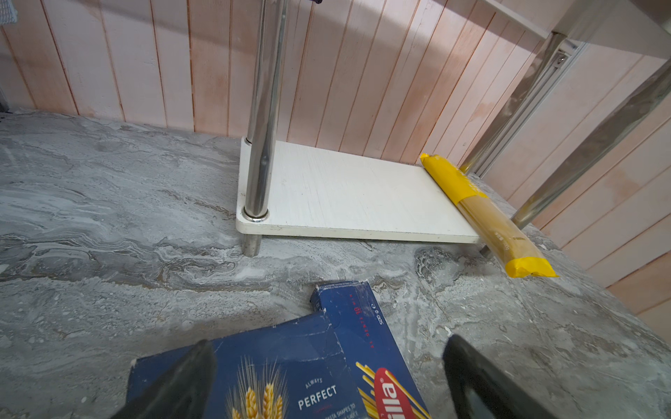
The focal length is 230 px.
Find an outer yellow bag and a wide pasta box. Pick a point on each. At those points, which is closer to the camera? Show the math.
Outer yellow bag: pixel (520, 256), depth ≈ 34.2 cm
Wide pasta box: pixel (383, 379), depth ≈ 21.2 cm
Depths: 21.2 < 34.2
Closer: wide pasta box
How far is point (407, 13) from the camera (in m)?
0.495
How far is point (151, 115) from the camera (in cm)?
46.5
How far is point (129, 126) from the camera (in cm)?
42.2
